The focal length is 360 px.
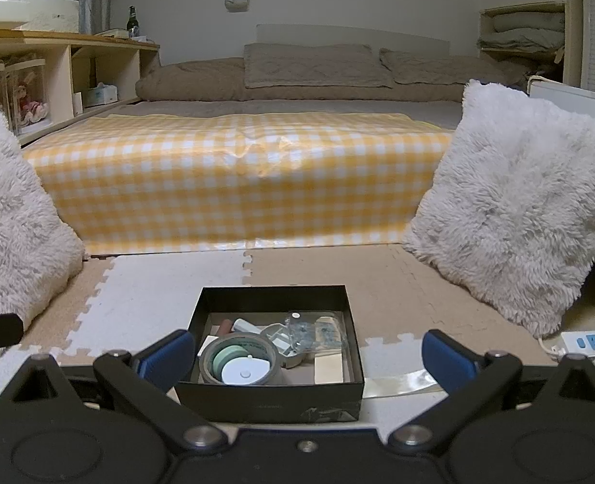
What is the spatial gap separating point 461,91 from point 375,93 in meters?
0.508

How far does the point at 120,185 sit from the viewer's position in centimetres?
62.2

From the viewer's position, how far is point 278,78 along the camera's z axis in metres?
1.603

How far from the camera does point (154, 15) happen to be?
165.6 centimetres

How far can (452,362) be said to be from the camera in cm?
10.1

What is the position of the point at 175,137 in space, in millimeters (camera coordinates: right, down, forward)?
(-232, -196, 630)

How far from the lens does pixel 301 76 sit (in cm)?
161.9

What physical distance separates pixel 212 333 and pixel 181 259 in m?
0.248

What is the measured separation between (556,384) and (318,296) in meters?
0.439

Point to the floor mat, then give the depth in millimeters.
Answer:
(149, 300), 575 millimeters

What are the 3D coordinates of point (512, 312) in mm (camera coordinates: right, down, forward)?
(344, 114, 491)

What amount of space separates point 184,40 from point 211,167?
1.605 m

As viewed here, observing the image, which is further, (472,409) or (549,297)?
(549,297)

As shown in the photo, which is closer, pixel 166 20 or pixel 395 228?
pixel 395 228

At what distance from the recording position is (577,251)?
41.8 cm

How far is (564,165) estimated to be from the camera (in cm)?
41.6

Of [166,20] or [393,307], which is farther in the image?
[166,20]

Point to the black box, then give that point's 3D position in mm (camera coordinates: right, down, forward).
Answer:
(270,401), at (-30, 165, 345)

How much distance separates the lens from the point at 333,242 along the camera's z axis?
29.22 inches
